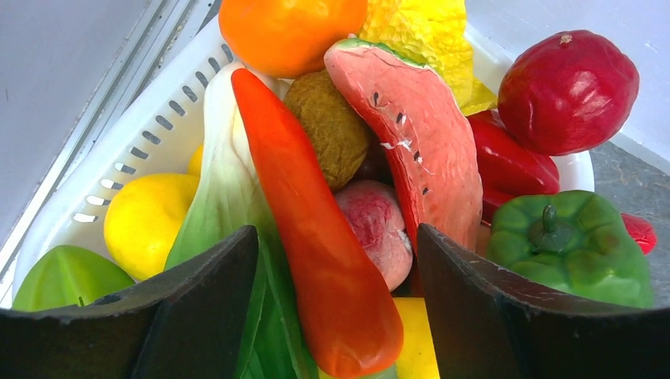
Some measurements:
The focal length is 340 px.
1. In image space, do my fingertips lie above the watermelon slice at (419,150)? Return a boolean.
false
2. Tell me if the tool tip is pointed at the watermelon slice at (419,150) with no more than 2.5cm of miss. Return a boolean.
false
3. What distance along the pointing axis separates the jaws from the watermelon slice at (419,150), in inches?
roughly 1.7in
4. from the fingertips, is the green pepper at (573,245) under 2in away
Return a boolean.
false
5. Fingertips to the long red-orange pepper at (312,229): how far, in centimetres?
roughly 1.4cm
